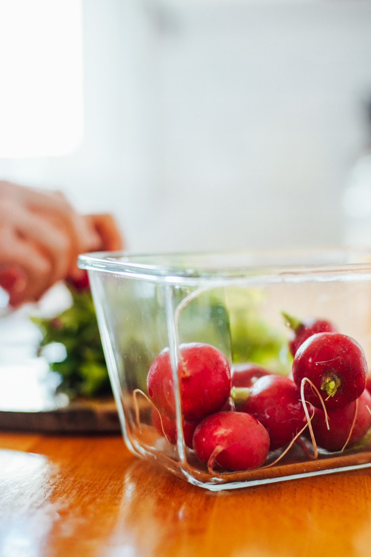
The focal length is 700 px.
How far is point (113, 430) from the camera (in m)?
0.351
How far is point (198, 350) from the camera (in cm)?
27.0
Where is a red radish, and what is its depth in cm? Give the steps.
Location: (192, 381)
Edge pixels: (148, 390), (229, 372)
Size in the image = sqrt((229 - 148)^2 + (390 - 372)^2) = 83 px
Physical size ≈ 3.2 cm
Distance = focal length * physical size / size in the image = 700 * 3.2 / 83 = 27.0 cm
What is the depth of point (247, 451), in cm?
26.6
